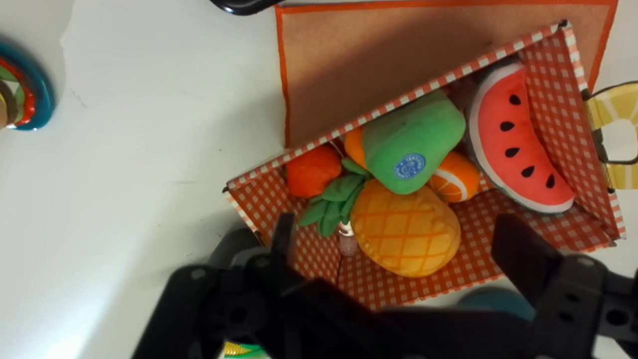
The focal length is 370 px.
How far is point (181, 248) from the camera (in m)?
0.49
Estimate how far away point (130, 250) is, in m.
0.50
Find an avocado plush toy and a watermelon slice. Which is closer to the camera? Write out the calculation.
Avocado plush toy: pixel (410, 137), depth ≈ 25.7 cm
Watermelon slice: pixel (512, 158), depth ≈ 28.4 cm
Compare the depths: 25.7 < 28.4
Answer: avocado plush toy
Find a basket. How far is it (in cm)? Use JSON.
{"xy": [583, 230], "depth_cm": 28.8}
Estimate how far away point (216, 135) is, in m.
0.40
